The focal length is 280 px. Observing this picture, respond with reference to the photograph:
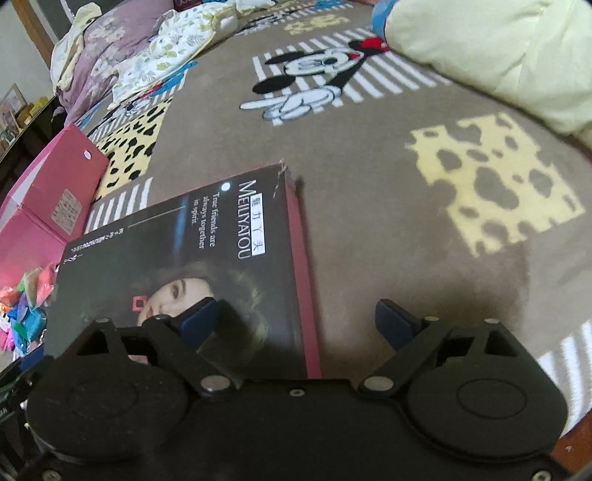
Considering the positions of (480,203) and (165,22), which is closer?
(480,203)

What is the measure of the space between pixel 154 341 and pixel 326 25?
64.9 centimetres

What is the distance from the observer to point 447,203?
174mm

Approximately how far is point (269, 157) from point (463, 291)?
19.9 centimetres

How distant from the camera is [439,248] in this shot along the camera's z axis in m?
0.159

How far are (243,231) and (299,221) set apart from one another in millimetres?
41

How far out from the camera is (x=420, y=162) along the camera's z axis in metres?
0.200

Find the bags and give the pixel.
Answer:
[26, 307]

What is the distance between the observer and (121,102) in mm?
634

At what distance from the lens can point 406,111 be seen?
0.786 feet

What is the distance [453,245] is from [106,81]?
4.337 feet

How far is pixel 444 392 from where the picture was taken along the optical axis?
4.8cm

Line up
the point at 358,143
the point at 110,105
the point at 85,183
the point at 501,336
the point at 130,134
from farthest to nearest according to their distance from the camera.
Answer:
the point at 110,105 → the point at 130,134 → the point at 85,183 → the point at 358,143 → the point at 501,336

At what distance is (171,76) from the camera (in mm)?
579

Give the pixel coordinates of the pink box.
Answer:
(56, 196)

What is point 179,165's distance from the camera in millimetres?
294

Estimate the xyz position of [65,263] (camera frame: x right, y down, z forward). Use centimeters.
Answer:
(-25.2, 2.6, 21.9)

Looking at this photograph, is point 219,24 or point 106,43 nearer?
point 219,24

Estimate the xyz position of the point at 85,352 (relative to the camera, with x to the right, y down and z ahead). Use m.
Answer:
(-0.067, 0.036, 0.062)
